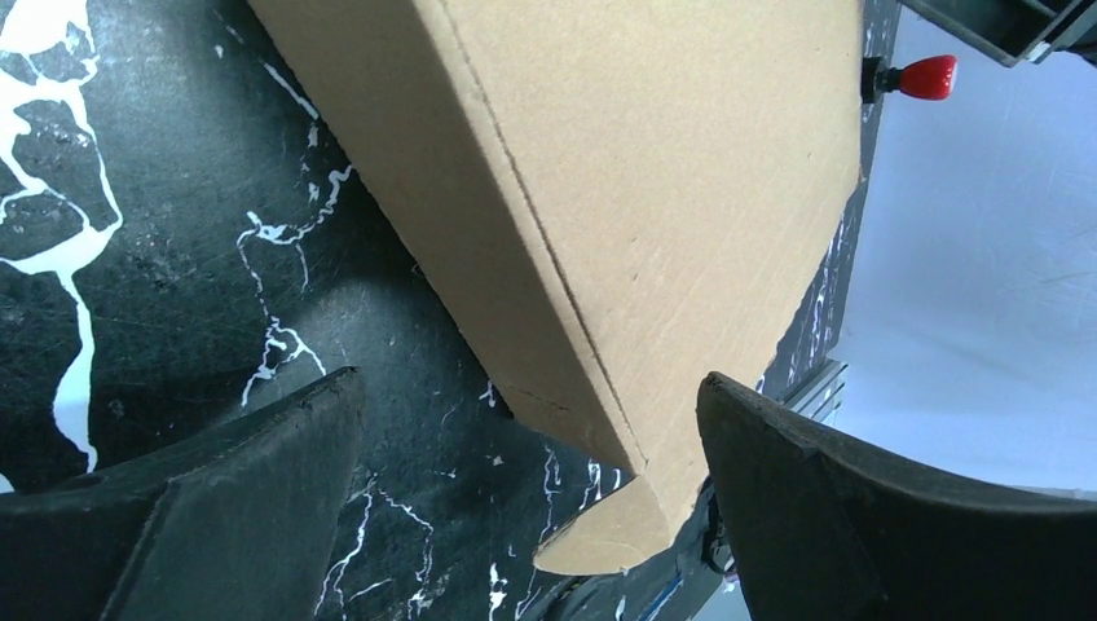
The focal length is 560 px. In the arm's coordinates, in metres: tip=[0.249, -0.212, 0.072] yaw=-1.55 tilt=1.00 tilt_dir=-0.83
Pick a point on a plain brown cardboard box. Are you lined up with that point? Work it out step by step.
Plain brown cardboard box: pixel (599, 145)
Going straight down, the gripper lands at: (398, 337)
Gap right in the image ≈ 0.025 m
Gap up in the image ≈ 0.060 m
Image right, in the arm's axes = (cos(yaw), sin(yaw)) = (cos(-1.55), sin(-1.55)) = (0.021, -1.000)
Image up, in the arm's axes = (-sin(yaw), cos(yaw)) = (1.000, 0.021)
Move = gap right · image right + gap up · image up = 0.025 · (0.021, -1.000) + 0.060 · (1.000, 0.021) = (0.061, -0.024) m
Goal = tip + move = (0.249, -0.212) + (0.061, -0.024) = (0.310, -0.236) m
Distance to move = √(0.061² + (-0.024)²) = 0.066 m
Lined up (within 0.02 m)? 0.066 ≥ 0.02, so no
